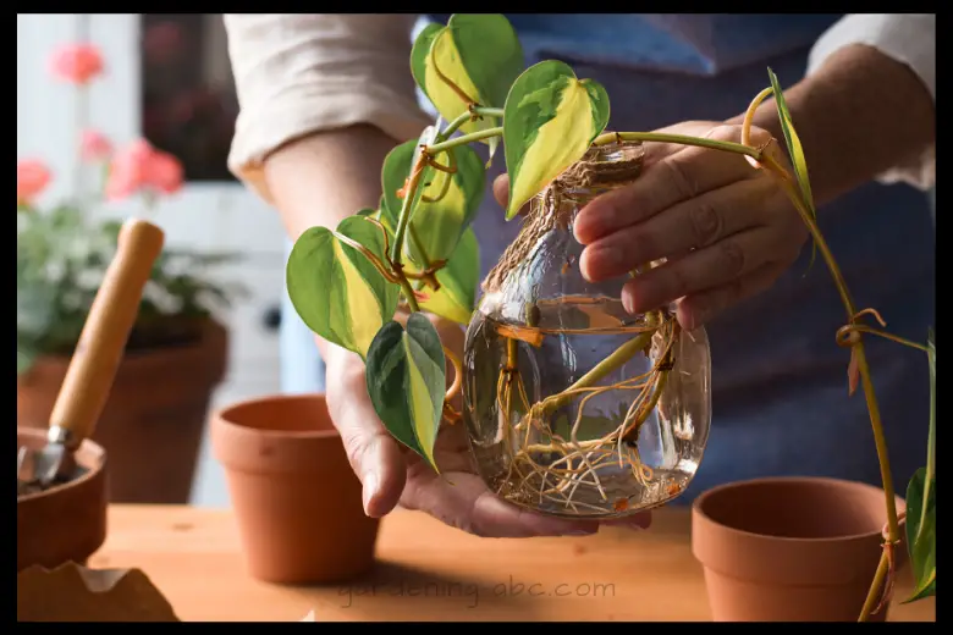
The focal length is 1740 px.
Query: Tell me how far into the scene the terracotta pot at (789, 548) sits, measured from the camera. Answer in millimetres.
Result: 761 mm.
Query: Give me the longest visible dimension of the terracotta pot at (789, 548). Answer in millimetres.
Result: 93 mm.
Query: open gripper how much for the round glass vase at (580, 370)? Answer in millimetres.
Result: 98 mm.
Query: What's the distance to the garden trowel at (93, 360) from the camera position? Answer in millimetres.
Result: 875 mm.
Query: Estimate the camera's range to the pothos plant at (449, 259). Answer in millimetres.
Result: 710 mm.
